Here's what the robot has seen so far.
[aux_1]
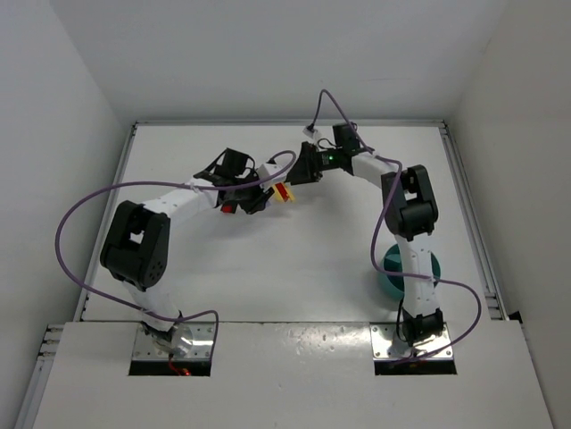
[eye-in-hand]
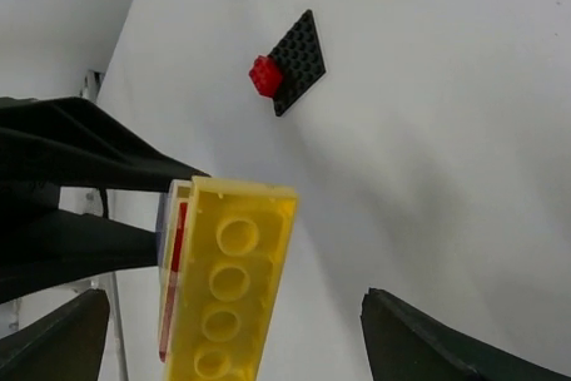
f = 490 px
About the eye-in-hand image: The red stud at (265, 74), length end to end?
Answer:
2.8 cm
